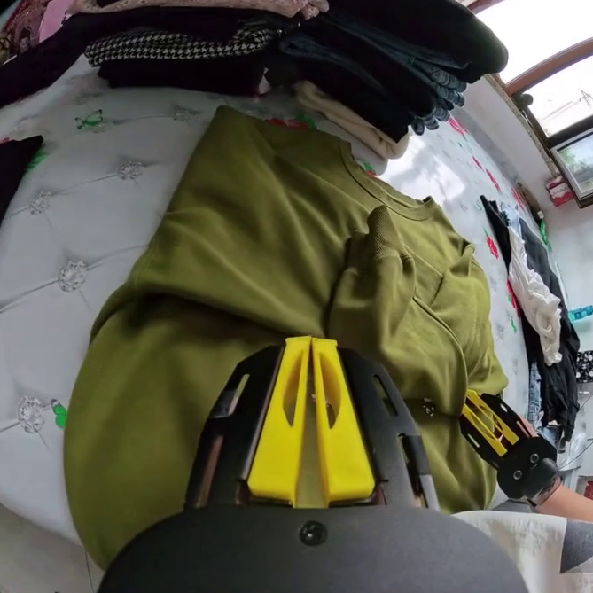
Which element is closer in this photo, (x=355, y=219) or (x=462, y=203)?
(x=355, y=219)

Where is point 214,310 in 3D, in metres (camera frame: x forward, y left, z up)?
(0.281, 0.095, -0.014)

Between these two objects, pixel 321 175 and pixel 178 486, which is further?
pixel 321 175

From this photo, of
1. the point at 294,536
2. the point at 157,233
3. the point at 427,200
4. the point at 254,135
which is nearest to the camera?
the point at 294,536

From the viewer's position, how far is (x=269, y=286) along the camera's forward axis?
0.989 feet

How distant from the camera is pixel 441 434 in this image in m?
0.34

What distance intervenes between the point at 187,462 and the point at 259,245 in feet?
0.86

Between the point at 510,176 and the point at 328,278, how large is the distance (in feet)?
8.60

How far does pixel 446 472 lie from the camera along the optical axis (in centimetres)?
31.2

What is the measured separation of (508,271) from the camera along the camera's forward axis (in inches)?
30.07

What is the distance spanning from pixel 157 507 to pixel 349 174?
2.000 feet

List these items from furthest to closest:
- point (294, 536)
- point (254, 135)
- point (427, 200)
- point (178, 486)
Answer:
1. point (427, 200)
2. point (254, 135)
3. point (178, 486)
4. point (294, 536)

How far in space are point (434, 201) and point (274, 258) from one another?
0.49 metres

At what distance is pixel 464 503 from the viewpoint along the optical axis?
290mm

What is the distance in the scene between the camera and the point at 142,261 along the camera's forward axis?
0.780 ft

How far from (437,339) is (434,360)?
0.04 metres

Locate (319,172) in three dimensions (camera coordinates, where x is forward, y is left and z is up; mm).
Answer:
(439, -39, 232)

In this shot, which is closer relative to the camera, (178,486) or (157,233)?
(178,486)

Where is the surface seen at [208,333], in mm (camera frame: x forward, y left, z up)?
(270, 99, -39)

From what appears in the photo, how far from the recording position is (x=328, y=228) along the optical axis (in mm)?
378

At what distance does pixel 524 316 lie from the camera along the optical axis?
709mm

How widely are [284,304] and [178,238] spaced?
0.14 meters

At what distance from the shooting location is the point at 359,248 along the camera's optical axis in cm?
36.6
